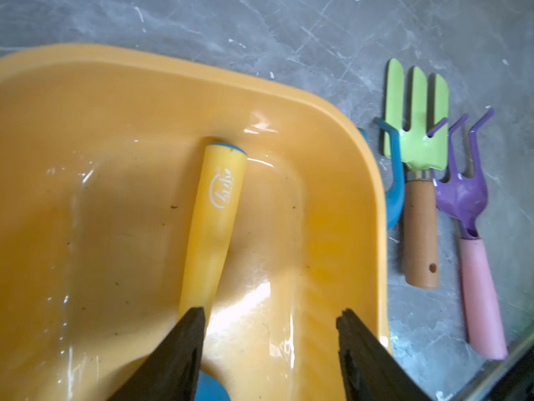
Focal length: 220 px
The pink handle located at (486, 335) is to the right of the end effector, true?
Yep

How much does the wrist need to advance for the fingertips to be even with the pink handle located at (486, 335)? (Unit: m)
Around 0.066 m forward.

